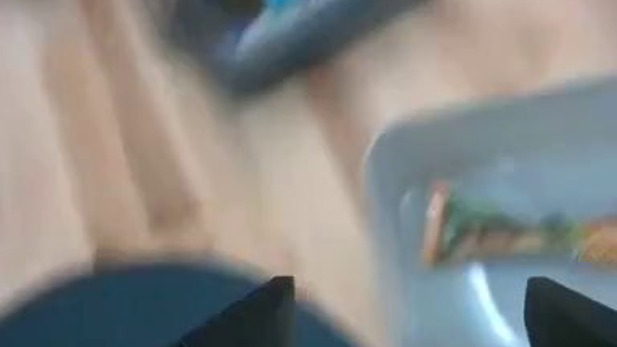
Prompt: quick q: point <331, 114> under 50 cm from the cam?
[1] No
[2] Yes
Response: [2] Yes

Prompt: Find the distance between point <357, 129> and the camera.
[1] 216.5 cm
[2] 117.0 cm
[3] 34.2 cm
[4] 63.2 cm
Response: [3] 34.2 cm

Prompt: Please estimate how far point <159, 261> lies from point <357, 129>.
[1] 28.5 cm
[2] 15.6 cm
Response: [2] 15.6 cm

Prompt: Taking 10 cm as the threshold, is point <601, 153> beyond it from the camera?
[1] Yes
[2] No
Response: [1] Yes

